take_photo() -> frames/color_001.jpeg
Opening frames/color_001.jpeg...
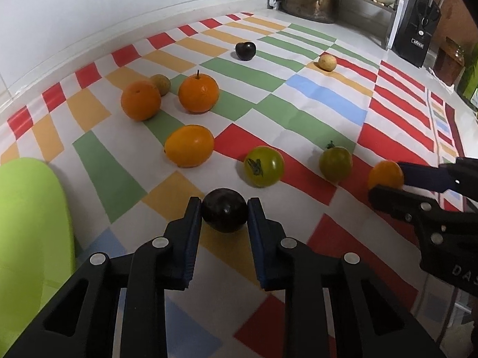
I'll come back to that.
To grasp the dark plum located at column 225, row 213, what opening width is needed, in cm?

3

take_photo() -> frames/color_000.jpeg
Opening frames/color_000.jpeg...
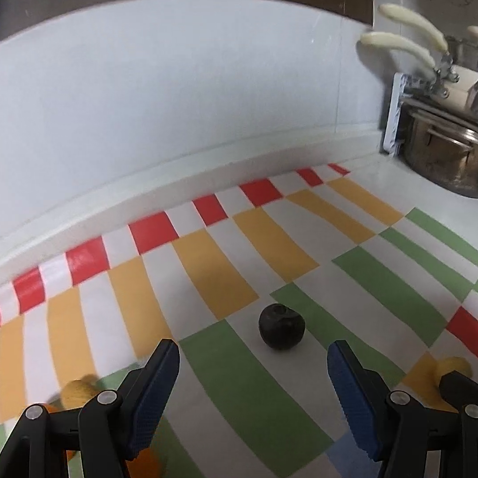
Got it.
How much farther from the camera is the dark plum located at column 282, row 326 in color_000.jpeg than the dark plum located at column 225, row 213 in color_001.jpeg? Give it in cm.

5

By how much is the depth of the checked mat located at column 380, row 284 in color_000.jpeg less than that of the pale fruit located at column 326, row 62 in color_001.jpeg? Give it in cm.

5

